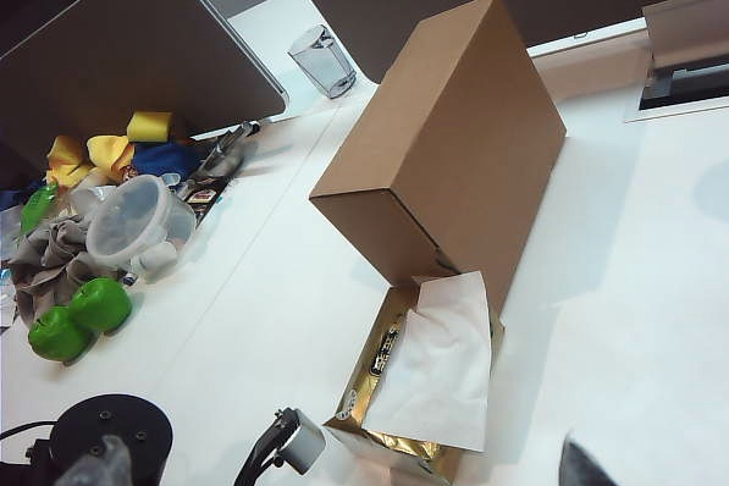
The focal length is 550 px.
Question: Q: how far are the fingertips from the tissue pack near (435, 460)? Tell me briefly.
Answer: 31.6 centimetres away.

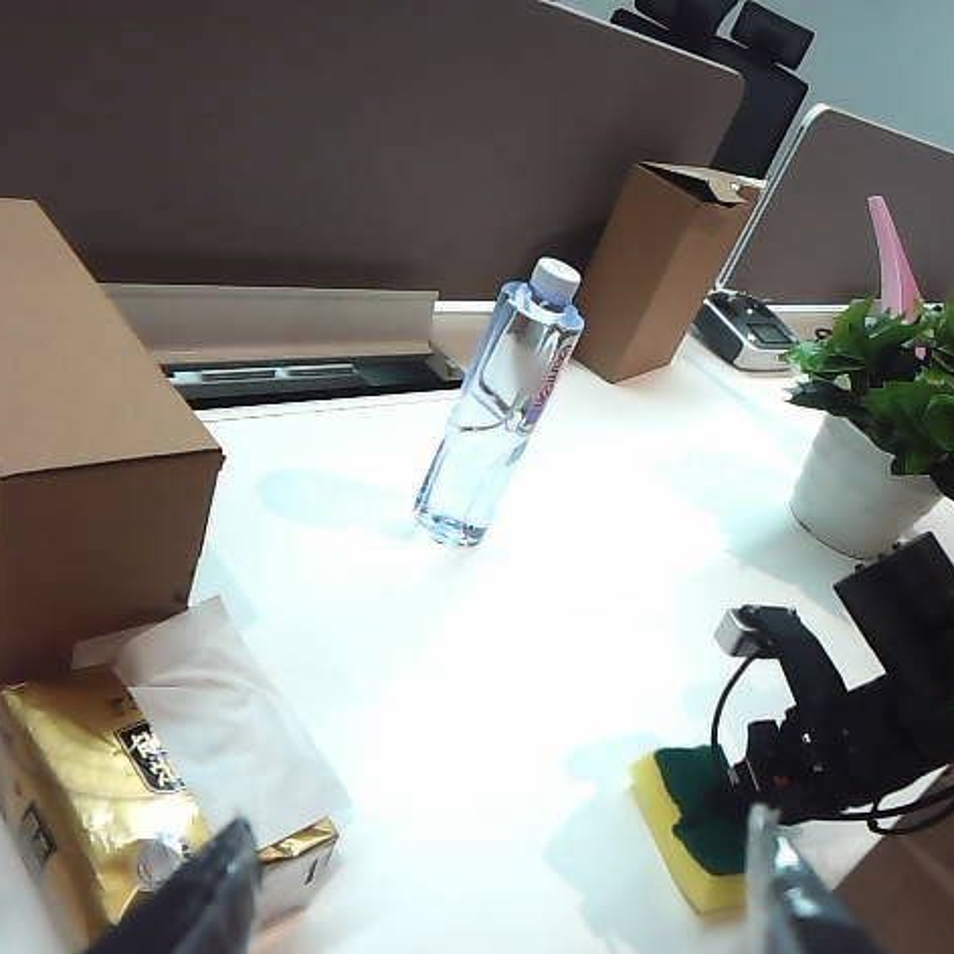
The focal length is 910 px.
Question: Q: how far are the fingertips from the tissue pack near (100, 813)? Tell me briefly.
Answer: 35.8 centimetres away.

